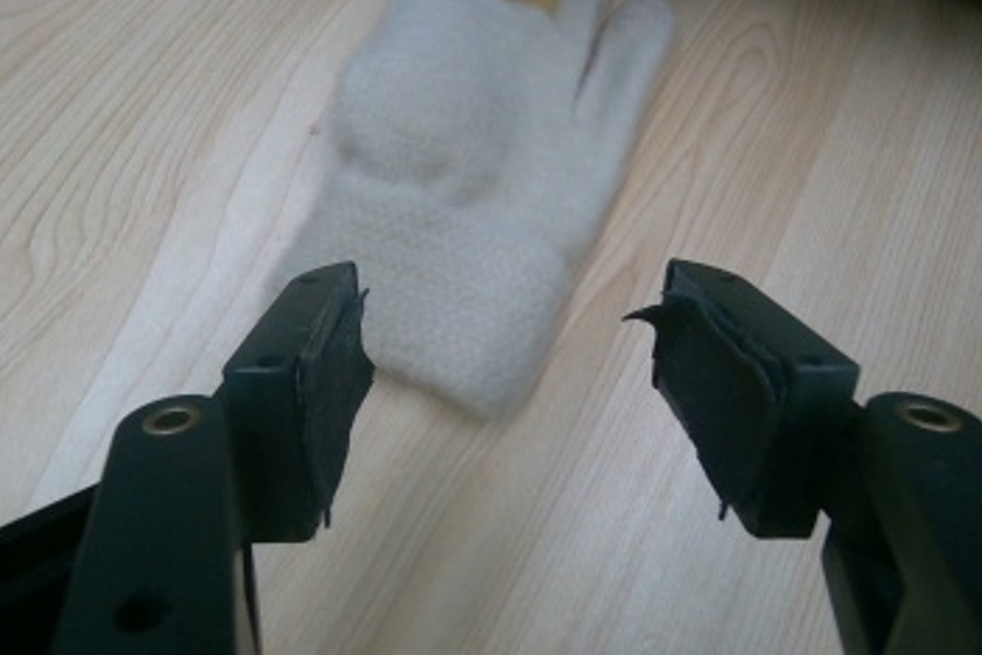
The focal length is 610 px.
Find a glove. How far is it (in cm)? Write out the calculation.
Position in the image: (493, 99)
Edge pixels: (330, 124), (599, 217)
Size in the image = sqrt((599 - 330)^2 + (217 - 124)^2) = 285 px
Real size ≈ 8.7 cm
Depth = focal length * real size / size in the image = 610 * 8.7 / 285 = 18.6 cm
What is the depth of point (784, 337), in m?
0.08
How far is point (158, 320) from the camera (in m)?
0.18
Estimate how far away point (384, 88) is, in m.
0.18
